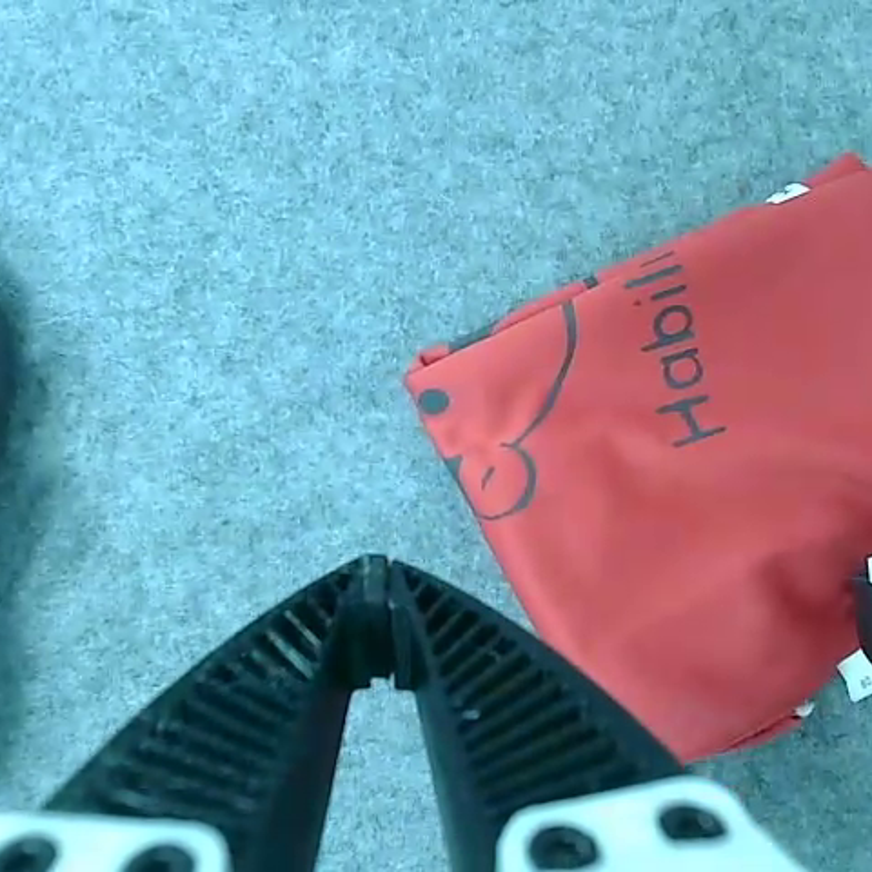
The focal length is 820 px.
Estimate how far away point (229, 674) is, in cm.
10.0
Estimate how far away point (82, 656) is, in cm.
28.4
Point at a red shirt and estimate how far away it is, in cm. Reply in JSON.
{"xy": [743, 491], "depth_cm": 26.0}
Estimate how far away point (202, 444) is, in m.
0.284
